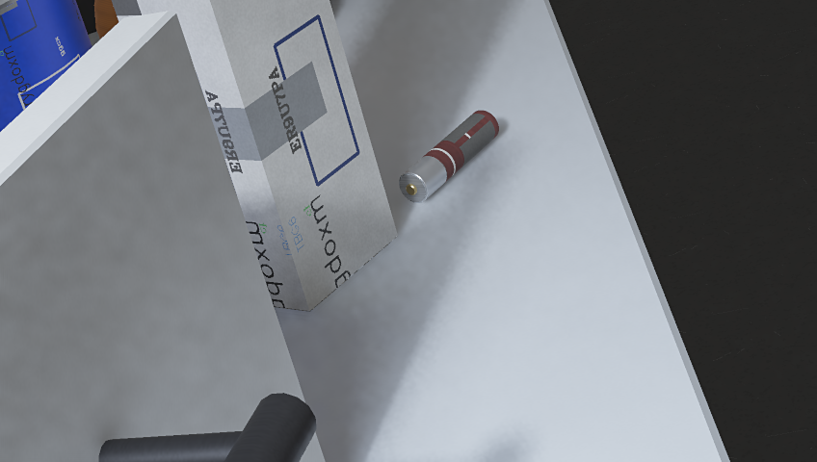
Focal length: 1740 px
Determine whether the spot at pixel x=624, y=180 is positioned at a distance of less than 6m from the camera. yes
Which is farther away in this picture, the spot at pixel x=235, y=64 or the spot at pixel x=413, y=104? the spot at pixel x=413, y=104
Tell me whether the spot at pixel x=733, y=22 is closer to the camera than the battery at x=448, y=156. no
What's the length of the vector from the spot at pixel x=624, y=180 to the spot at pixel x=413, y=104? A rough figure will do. 1.9m
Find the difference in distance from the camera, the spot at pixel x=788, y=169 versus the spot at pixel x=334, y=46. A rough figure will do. 1.9m
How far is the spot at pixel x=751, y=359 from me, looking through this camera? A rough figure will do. 1.9m
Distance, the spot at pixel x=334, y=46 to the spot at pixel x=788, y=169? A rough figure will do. 1.9m
